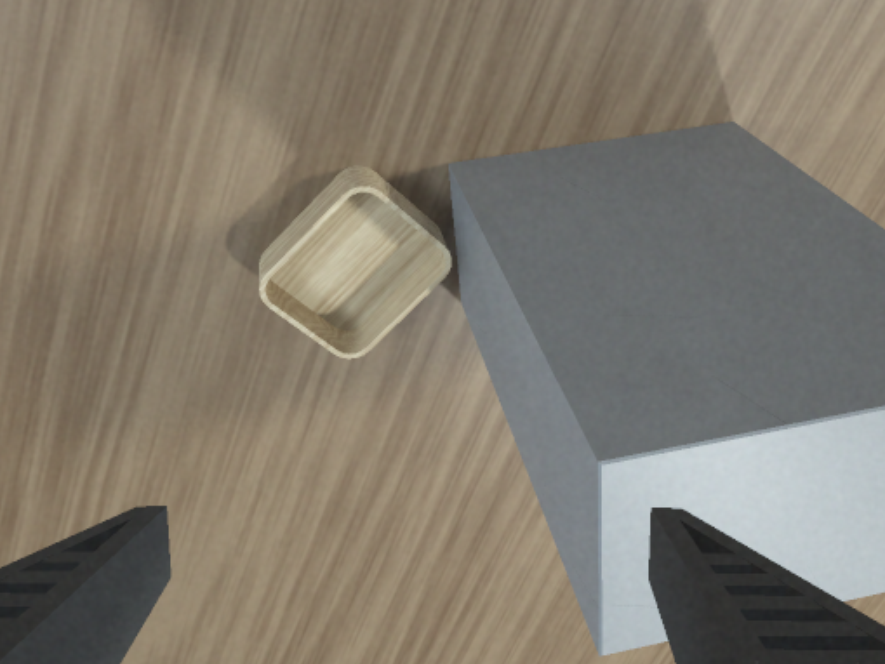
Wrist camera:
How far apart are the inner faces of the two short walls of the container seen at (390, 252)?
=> 0.072m
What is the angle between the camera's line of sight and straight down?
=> 33°
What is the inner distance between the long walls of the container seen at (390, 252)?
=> 0.061m
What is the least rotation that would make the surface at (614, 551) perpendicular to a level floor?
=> 90°
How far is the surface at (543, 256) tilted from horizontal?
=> 90°
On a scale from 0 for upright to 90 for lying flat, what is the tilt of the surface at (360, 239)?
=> 90°
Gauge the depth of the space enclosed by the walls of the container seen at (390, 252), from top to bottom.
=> 0.023m
